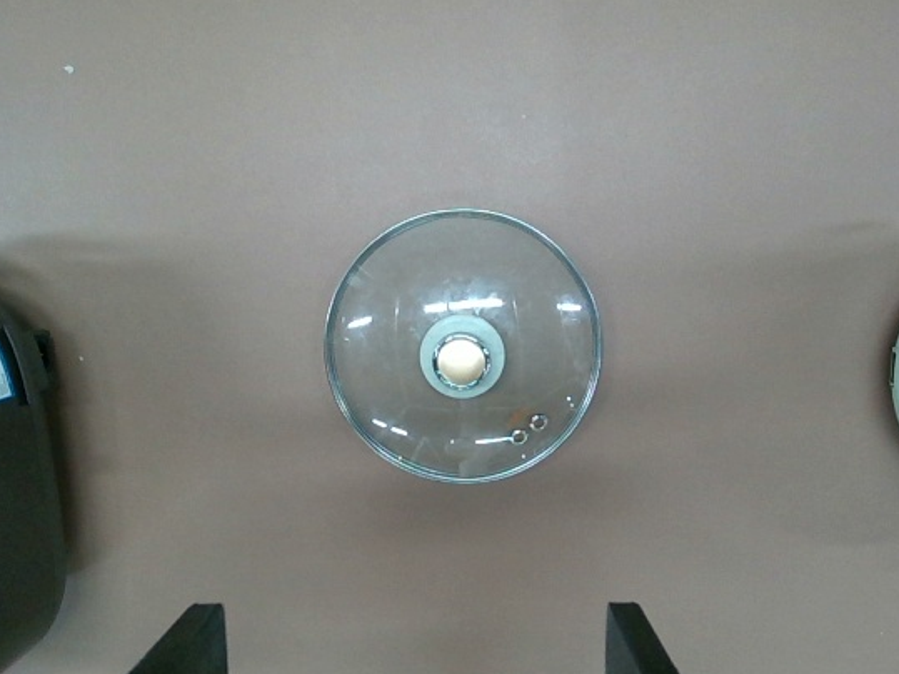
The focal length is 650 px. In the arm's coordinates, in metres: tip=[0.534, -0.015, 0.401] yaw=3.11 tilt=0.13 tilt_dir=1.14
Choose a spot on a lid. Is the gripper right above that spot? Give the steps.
Lid: pixel (462, 342)
Spot straight below the gripper: (468, 360)
Error right in the picture ≈ -0.004 m
Error up in the picture ≈ 0.014 m
Picture right, in the arm's axes = (cos(yaw), sin(yaw)) = (cos(3.11), sin(3.11)) = (-1.000, 0.032)
Picture up, in the arm's axes = (-sin(yaw), cos(yaw)) = (-0.032, -1.000)
Move = error right × picture right + error up × picture up = -0.004 × (-1.000, 0.032) + 0.014 × (-0.032, -1.000) = (0.004, -0.014) m
New position = tip + move = (0.534, -0.015) + (0.004, -0.014) = (0.538, -0.029) m
Length of the move = √(0.004² + (-0.014)²) = 0.015 m
Lined up (within 0.02 m)? 0.015 < 0.02, so yes
